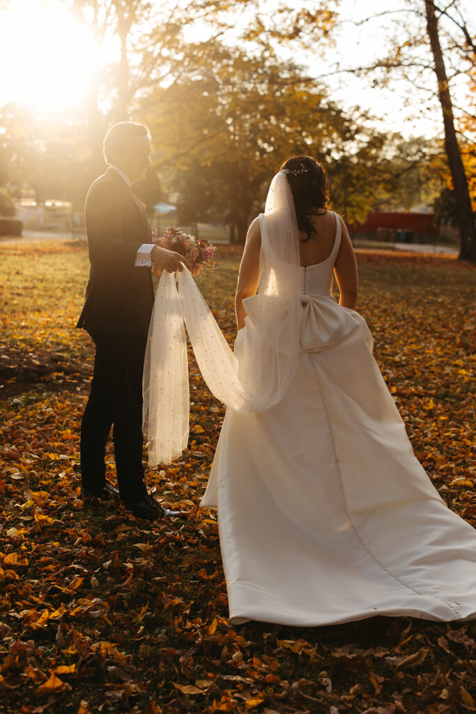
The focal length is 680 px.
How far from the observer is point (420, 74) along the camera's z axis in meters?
19.8

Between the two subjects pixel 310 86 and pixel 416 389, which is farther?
pixel 310 86

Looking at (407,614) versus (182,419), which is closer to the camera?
(407,614)

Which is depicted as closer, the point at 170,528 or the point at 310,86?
the point at 170,528

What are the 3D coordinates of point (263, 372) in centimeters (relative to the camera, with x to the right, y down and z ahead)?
(15, 9, 402)

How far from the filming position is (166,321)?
431 centimetres

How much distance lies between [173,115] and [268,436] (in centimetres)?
1986

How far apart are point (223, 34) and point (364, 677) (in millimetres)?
18862

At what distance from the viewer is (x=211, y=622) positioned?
3434mm

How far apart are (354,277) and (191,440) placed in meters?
2.71

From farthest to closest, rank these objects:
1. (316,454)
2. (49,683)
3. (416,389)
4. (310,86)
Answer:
(310,86) > (416,389) > (316,454) > (49,683)

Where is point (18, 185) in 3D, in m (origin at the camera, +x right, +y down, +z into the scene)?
(-24.38, -19.08, 75.44)

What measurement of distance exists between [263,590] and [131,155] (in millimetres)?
2639

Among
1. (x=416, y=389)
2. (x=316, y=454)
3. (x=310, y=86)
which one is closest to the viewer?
(x=316, y=454)

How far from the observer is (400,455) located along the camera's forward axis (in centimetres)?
400

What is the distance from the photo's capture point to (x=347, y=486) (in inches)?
152

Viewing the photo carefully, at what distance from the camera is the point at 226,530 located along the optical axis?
12.2ft

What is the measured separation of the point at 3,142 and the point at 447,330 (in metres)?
29.4

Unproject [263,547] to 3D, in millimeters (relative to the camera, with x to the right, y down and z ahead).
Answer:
(136, 1037, 3695)

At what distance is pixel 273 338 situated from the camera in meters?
4.00

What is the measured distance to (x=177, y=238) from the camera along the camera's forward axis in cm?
428

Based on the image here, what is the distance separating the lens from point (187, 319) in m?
4.38

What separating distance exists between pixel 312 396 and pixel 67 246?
27.3 metres
